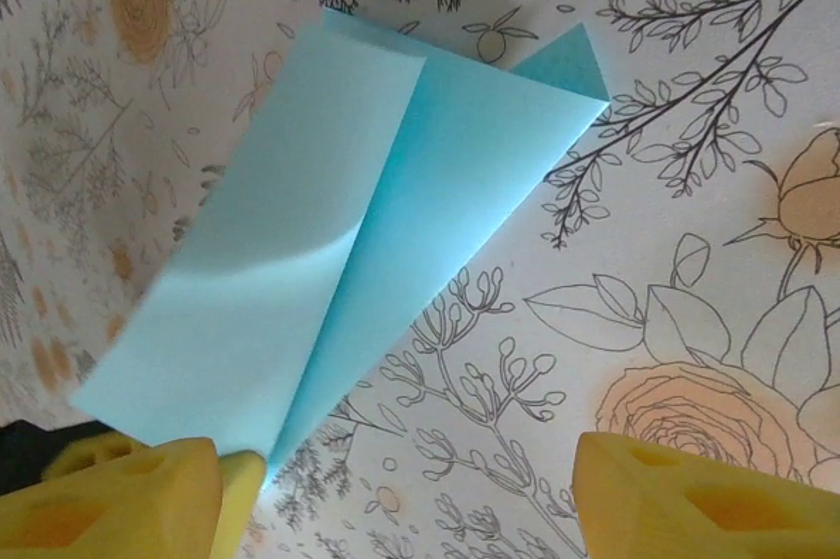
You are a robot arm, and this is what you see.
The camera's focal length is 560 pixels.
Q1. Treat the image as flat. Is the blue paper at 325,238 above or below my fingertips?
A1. above

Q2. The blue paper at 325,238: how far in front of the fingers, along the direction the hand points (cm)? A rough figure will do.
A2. 5 centimeters

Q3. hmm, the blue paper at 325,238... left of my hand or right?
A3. left

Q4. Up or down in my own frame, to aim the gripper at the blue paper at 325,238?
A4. up

